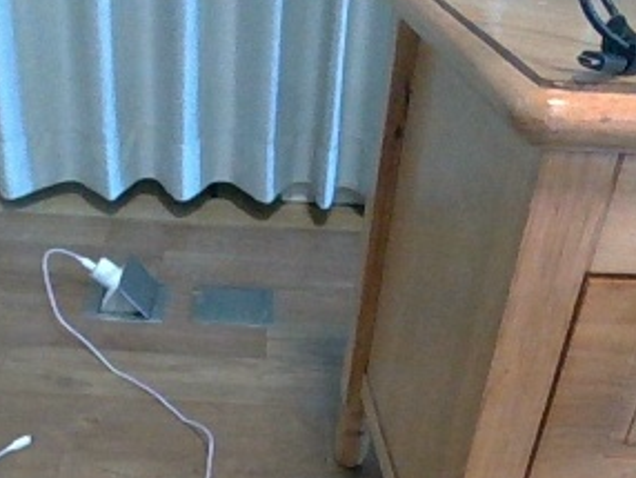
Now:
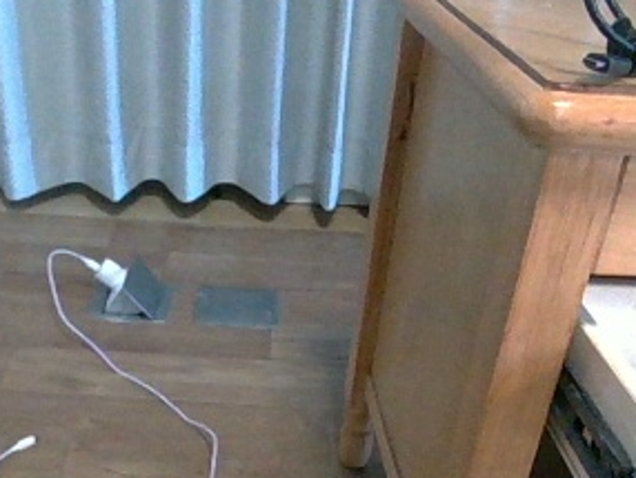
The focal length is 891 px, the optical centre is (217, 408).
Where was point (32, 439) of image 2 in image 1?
[27, 438]
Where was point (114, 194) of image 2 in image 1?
[110, 193]
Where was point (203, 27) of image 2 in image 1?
[198, 26]
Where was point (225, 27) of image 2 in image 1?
[221, 26]
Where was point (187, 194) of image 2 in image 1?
[183, 193]
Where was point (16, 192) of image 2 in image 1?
[12, 190]
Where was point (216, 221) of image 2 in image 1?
[212, 219]
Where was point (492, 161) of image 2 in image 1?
[487, 159]
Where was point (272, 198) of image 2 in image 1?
[268, 197]
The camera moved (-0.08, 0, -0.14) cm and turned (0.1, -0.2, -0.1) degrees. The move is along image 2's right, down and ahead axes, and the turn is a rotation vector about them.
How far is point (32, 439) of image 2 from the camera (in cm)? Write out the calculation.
In image 1: (27, 438)
Lens distortion: small
With the camera's turn undone = (27, 438) rotated by (-0.1, 0.2, 0.1) degrees = (30, 439)
Disparity in x = 30 - 32 = -2 px, too small to triangulate
Depth ≈ 105.3 cm
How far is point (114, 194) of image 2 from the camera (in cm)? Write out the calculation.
In image 1: (110, 193)
Lens distortion: small
With the camera's turn undone = (110, 193) rotated by (-0.1, 0.2, 0.1) degrees = (114, 195)
Disparity in y = 195 - 194 = 1 px, too small to triangulate
Depth ≈ 162.1 cm
